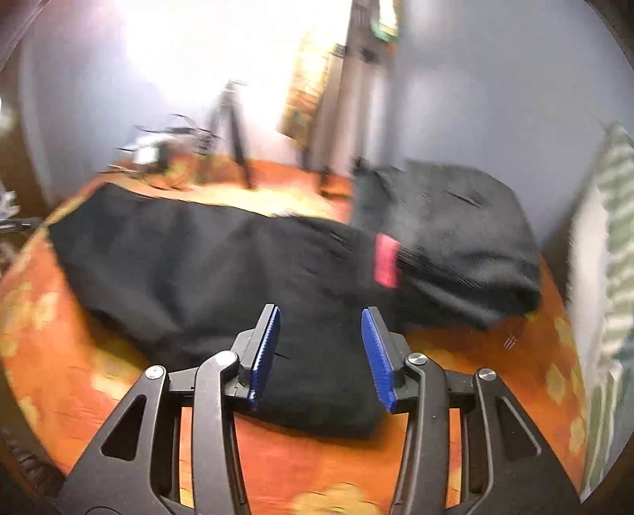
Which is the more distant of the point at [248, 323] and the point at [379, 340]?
the point at [248, 323]
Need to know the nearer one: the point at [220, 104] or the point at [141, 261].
the point at [141, 261]
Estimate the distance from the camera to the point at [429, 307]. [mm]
roughly 216 millimetres
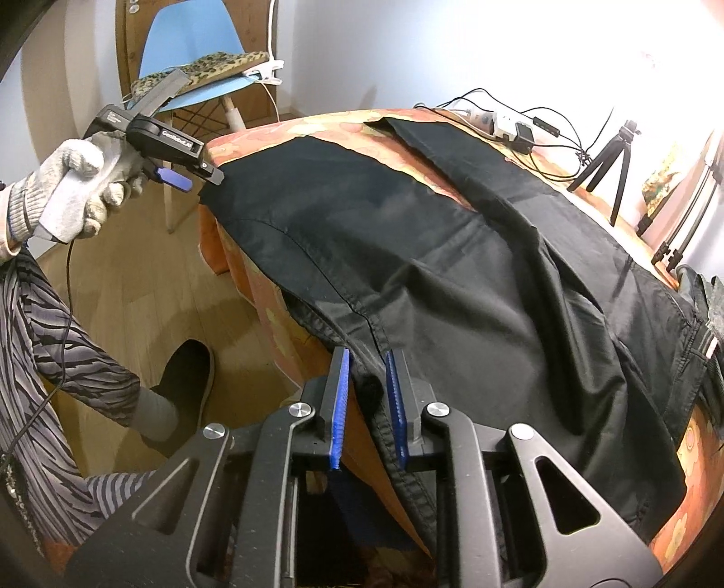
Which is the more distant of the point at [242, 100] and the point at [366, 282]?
the point at [242, 100]
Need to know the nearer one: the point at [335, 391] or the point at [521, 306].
the point at [335, 391]
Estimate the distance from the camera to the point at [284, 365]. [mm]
roughly 441 millimetres
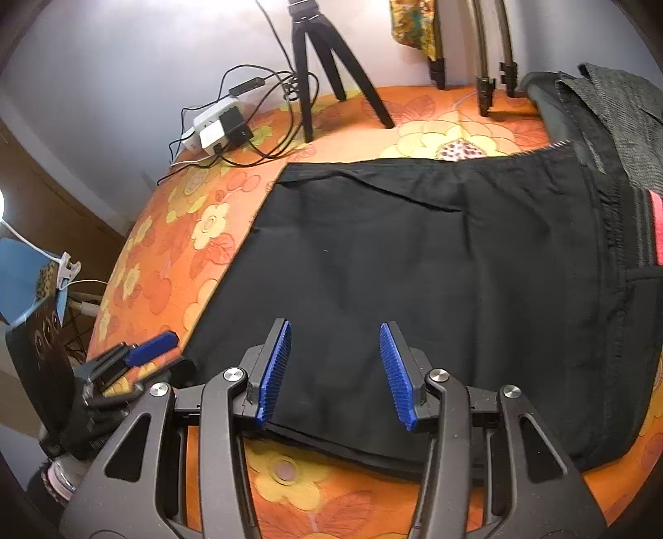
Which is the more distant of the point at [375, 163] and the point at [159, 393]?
the point at [375, 163]
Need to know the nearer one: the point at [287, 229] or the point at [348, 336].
the point at [348, 336]
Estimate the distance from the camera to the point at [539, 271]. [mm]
roughly 129 millimetres
